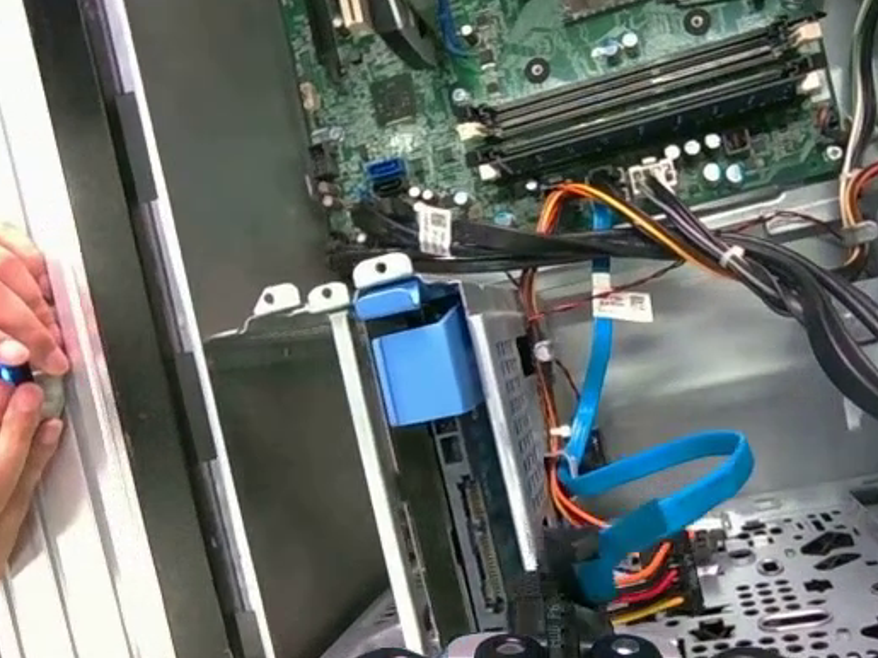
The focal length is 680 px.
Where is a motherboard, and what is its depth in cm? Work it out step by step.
Pixel: (485, 65)
Edges: (299, 85), (820, 37)
Size in pixels = √((820 − 299)² + (85 − 37)²) = 523 px
True size ≈ 24.3 cm
Distance = focal length × true size / size in pixels = 680 × 24.3 / 523 = 31.6 cm
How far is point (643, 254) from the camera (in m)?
0.27
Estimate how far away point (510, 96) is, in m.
0.32
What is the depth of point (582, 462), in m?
0.28
